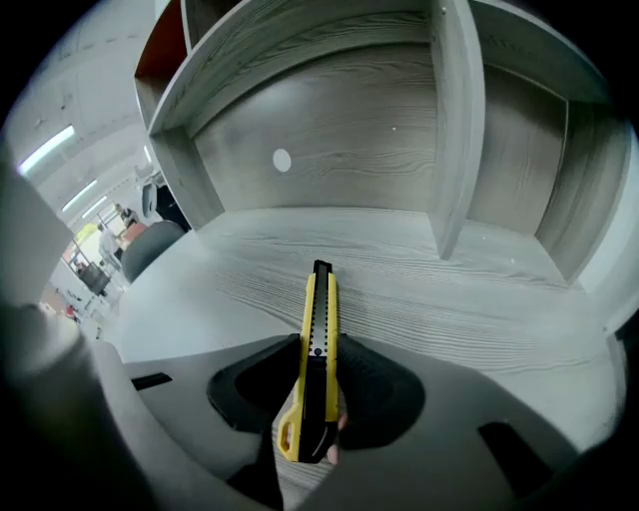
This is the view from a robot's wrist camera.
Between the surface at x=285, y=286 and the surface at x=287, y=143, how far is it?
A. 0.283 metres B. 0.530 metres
A.
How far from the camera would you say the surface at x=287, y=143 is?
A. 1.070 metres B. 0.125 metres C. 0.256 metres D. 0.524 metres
C.
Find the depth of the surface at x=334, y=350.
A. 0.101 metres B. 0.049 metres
A.
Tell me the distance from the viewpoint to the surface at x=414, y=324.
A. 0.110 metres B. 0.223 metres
A.
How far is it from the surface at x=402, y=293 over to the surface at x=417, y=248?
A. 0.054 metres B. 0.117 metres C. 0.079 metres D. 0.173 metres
C.
